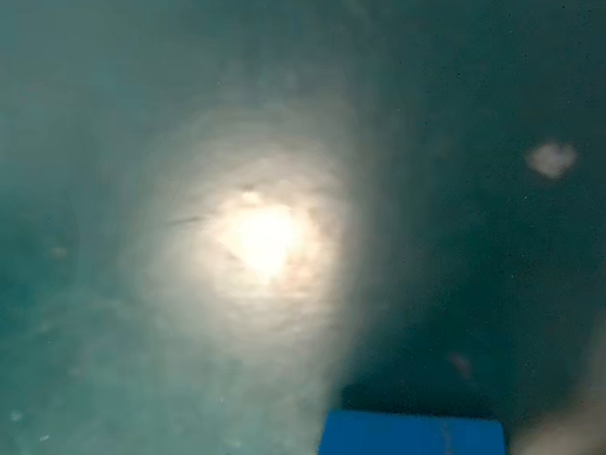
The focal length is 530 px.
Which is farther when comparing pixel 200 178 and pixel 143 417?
pixel 143 417

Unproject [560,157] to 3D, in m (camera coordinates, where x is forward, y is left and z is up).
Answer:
(0.076, -0.040, 0.010)

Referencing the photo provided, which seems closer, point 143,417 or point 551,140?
point 551,140

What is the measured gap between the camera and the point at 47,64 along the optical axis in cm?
9.2

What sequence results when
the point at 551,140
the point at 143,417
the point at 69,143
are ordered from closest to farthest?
the point at 551,140
the point at 69,143
the point at 143,417

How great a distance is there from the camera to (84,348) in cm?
11.4

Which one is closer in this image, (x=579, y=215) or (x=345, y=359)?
(x=579, y=215)

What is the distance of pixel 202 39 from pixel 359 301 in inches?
1.89

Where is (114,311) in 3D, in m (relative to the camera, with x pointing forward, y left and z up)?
(0.108, 0.034, -0.015)

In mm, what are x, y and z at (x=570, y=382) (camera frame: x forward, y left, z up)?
(90, -49, -27)

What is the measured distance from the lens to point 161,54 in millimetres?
86

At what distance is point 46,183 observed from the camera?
0.330 feet

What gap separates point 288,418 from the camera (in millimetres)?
108

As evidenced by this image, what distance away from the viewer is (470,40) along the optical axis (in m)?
0.074

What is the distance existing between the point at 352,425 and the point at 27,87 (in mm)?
76

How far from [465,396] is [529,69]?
57 millimetres

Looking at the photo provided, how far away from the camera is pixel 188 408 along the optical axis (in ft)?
0.372

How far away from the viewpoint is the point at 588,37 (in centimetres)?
6.9

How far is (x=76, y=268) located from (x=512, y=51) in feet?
0.279

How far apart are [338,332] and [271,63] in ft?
0.150

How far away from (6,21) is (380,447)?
0.088 metres

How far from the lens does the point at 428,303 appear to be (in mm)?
91

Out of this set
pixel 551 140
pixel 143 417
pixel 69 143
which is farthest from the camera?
pixel 143 417
